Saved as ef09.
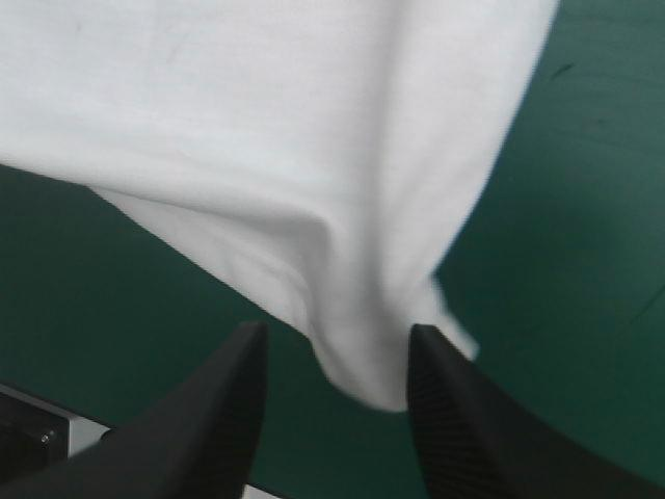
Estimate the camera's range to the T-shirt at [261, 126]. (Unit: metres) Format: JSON {"estimate_m": 0.160}
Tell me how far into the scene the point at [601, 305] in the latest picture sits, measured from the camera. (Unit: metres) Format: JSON {"estimate_m": 0.152}
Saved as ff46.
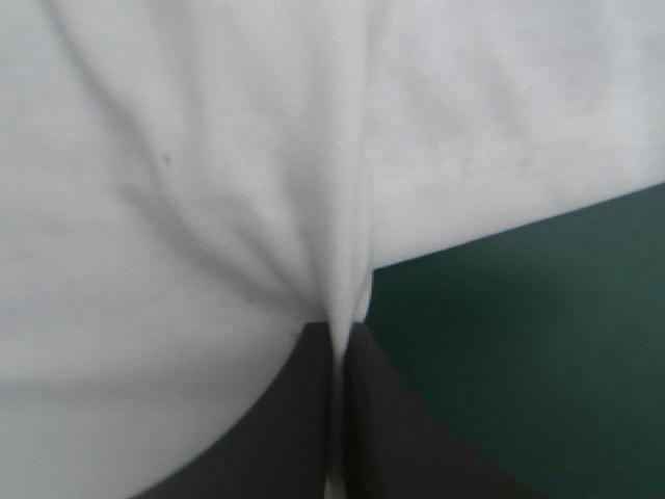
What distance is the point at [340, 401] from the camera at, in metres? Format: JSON {"estimate_m": 0.108}
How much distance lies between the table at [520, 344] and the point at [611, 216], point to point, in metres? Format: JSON {"estimate_m": 0.045}
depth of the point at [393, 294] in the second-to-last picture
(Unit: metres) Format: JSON {"estimate_m": 0.158}
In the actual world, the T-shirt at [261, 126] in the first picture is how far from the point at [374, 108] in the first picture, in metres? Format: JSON {"estimate_m": 0.036}
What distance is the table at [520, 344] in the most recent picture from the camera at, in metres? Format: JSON {"estimate_m": 0.155}
